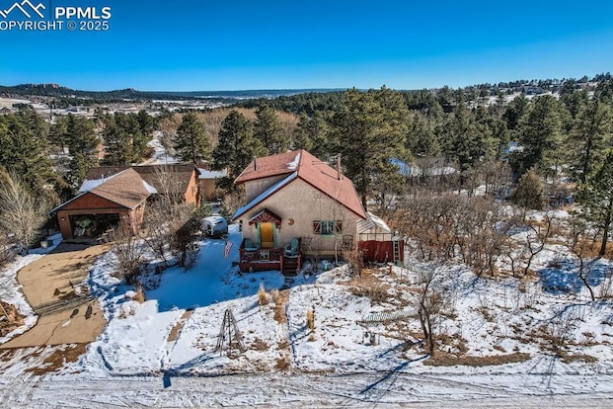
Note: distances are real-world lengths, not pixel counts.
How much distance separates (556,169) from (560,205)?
7182mm

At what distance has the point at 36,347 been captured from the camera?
1479 cm

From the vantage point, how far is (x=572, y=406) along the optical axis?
1097 centimetres

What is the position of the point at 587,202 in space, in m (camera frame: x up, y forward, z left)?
(0.14, 22.26, -16.43)

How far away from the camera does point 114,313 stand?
56.1ft

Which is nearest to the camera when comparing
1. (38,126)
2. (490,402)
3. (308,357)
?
(490,402)

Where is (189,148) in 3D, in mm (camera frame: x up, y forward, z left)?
(6826, 46250, 14385)

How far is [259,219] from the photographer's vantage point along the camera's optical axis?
20.6 meters

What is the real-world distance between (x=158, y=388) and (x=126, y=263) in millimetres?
9570

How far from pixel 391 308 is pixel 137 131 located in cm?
5972

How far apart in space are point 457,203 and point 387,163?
6.00 meters

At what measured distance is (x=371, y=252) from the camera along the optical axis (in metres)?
21.6

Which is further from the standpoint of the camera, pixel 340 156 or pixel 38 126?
pixel 38 126

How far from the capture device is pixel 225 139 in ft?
120

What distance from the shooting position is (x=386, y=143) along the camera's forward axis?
88.0 ft

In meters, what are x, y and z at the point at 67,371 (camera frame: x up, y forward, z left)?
(-5.83, 13.07, 8.32)

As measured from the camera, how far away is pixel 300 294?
1790 cm

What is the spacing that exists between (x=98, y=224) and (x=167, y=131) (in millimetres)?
49620

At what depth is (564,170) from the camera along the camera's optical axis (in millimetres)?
40807

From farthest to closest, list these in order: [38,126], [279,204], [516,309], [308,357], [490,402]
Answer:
[38,126]
[279,204]
[516,309]
[308,357]
[490,402]

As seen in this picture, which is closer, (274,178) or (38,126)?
(274,178)

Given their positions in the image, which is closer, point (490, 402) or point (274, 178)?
point (490, 402)

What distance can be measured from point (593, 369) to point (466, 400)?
4.68 meters
